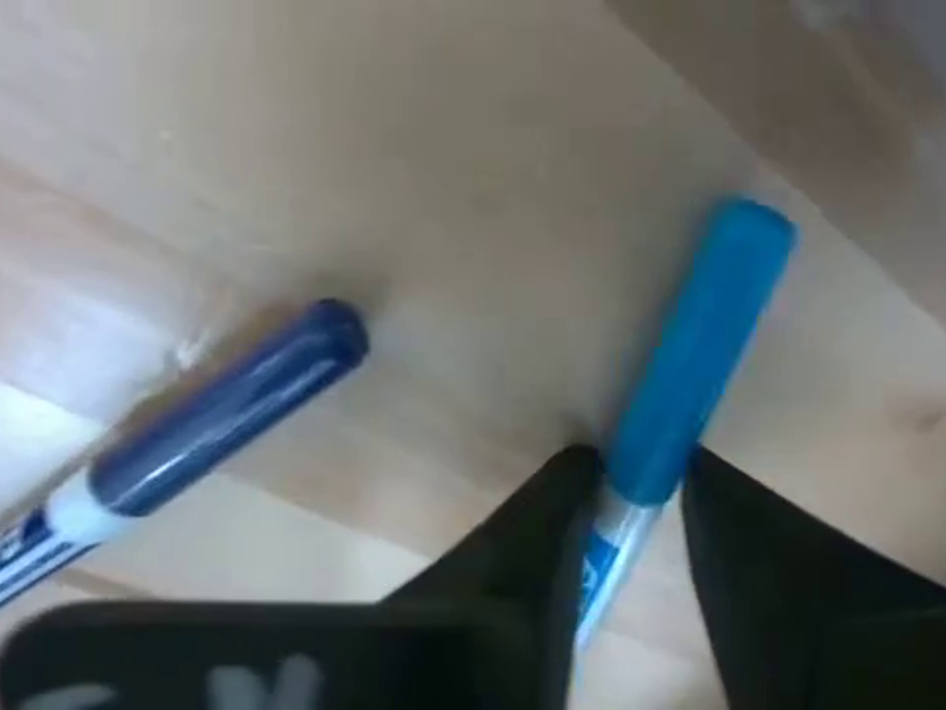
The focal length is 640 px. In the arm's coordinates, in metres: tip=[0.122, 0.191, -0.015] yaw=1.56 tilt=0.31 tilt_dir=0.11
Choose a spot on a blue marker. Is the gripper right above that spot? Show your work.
Blue marker: at (136, 476)
Spot straight below the gripper: (631, 466)
Offset right in the picture ≈ -0.071 m
Offset up in the picture ≈ 0.014 m
Picture right, in the arm's axes = (cos(yaw), sin(yaw)) = (cos(1.56), sin(1.56)) = (0.011, 1.000)
Picture up, in the arm's axes = (-sin(yaw), cos(yaw)) = (-1.000, 0.011)
Move = offset right × picture right + offset up × picture up = -0.071 × (0.011, 1.000) + 0.014 × (-1.000, 0.011) = (-0.015, -0.071) m
Target = tip + move = (0.122, 0.191) + (-0.015, -0.071) = (0.107, 0.120) m
Length of the move = √((-0.015)² + (-0.071)²) = 0.073 m
Lined up (within 0.02 m)? 0.073 ≥ 0.02, so no
